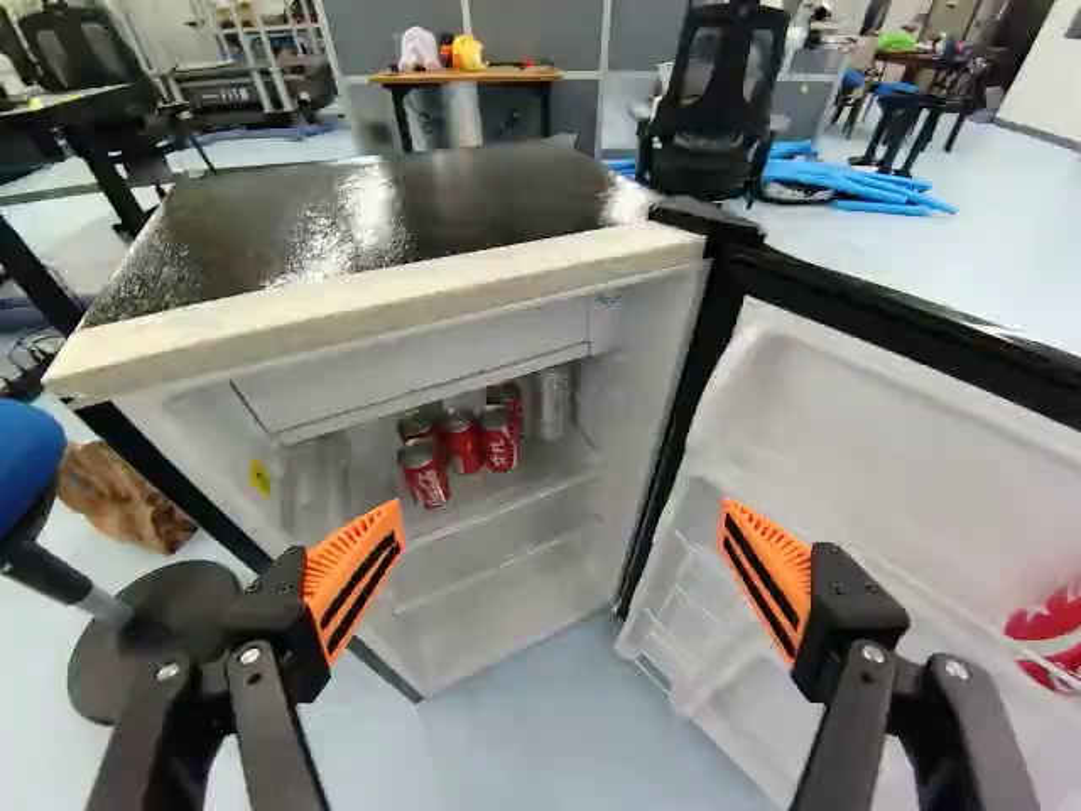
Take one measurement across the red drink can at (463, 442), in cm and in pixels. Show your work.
Real span ~ 10.2 cm
Edges: (458, 409), (468, 473)
Span in pixels = sqrt((468 - 458)**2 + (473 - 409)**2) = 65 px
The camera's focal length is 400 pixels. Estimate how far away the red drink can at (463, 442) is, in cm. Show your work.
Depth = focal length * real span / span in pixels = 400 * 10.2 / 65 = 62.8 cm
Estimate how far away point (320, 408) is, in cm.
37.1
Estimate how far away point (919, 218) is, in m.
2.528
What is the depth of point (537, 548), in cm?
73.7
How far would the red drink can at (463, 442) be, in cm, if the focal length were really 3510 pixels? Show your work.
Depth = focal length * real span / span in pixels = 3510 * 10.2 / 65 = 550.8 cm
